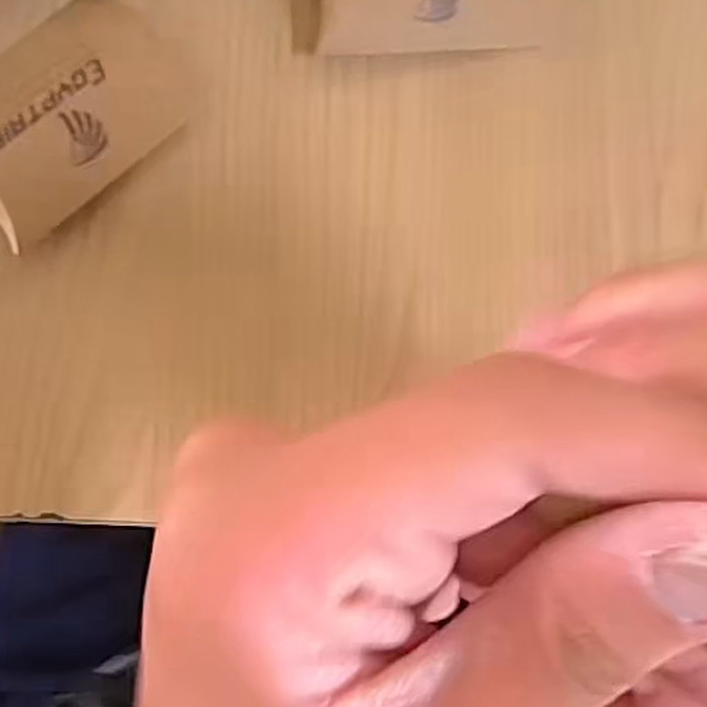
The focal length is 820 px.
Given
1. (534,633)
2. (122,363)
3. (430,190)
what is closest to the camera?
(534,633)

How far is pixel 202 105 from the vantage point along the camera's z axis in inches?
10.96

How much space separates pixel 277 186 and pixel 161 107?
0.153 feet

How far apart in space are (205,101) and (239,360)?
0.295 feet

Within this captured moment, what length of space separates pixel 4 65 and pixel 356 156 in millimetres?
123

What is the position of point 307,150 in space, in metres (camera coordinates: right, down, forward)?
(-0.017, -0.068, 0.283)

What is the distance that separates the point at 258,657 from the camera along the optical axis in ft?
0.35

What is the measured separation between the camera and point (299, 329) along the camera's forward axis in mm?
268

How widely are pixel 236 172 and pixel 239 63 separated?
39mm

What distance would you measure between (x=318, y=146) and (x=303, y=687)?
210mm

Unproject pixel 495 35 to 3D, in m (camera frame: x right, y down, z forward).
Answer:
(0.046, -0.108, 0.295)

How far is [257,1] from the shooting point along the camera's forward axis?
0.29 meters

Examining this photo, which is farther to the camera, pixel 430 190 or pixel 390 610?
pixel 430 190

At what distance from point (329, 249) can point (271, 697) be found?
7.38 inches

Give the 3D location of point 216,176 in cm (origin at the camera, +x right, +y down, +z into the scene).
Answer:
(-4.8, -5.9, 27.6)

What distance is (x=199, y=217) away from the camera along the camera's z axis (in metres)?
0.27

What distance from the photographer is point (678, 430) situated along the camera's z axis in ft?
0.34

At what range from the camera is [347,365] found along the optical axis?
0.881 ft

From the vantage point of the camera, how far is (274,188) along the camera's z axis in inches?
10.97

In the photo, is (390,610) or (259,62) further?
(259,62)

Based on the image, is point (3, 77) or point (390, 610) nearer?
point (390, 610)

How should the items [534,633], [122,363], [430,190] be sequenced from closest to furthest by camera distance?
1. [534,633]
2. [122,363]
3. [430,190]

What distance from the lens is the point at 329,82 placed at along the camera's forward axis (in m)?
0.29
